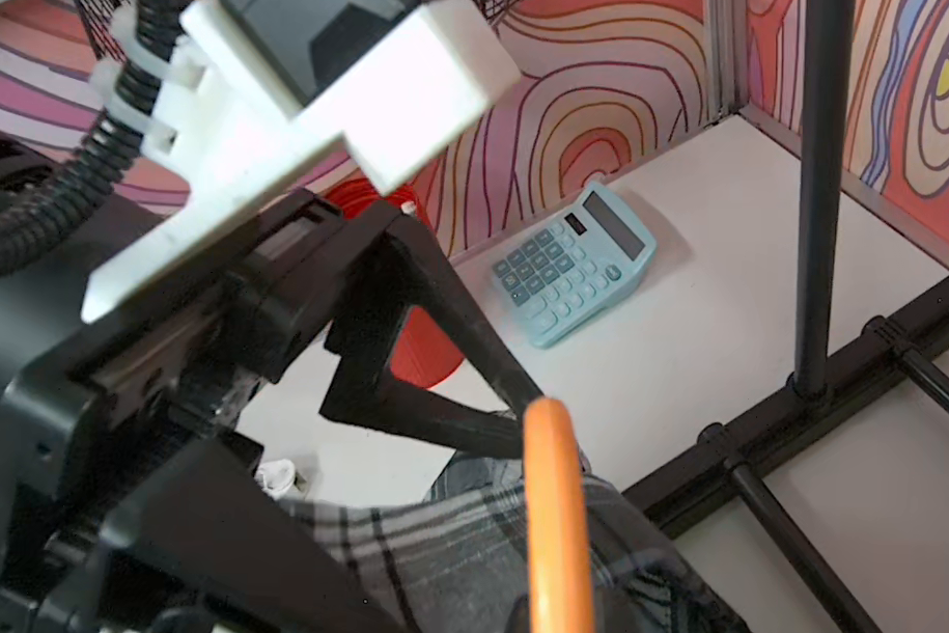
The estimated width of the calculator is 5.7 inches.
